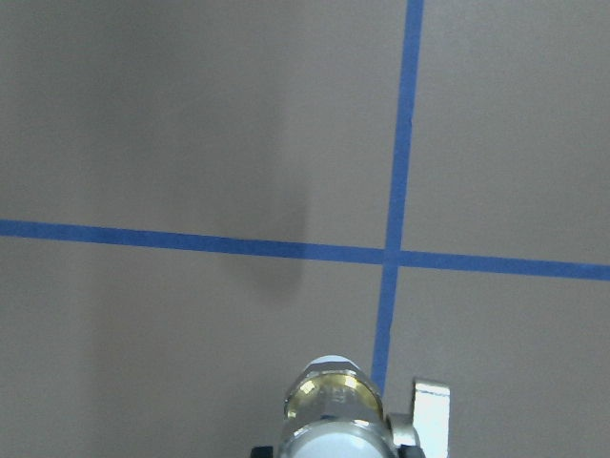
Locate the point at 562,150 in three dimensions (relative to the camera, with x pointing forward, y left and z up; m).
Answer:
(0.288, -0.135, 0.049)

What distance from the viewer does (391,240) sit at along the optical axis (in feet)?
0.953

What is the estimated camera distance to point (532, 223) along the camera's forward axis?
0.958 ft

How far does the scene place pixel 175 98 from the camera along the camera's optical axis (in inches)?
10.94

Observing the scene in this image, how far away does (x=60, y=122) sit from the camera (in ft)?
0.918

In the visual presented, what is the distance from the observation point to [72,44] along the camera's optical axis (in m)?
0.276

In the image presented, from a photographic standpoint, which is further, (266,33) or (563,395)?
(563,395)

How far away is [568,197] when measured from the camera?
291 mm

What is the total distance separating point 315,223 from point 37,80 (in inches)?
7.38

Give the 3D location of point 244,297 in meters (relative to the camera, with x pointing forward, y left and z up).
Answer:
(0.291, 0.063, -0.042)

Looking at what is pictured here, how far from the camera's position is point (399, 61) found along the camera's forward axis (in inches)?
10.99

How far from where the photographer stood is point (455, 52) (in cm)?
28.0

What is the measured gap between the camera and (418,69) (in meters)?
0.280

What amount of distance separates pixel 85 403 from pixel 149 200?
5.37 inches

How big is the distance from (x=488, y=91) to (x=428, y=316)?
0.473 feet

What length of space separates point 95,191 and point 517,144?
0.259 metres

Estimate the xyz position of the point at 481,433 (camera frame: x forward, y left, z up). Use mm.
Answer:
(305, -90, -134)

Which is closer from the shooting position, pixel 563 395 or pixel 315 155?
pixel 315 155

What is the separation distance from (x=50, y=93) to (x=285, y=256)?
0.172m

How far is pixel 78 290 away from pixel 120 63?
141 millimetres
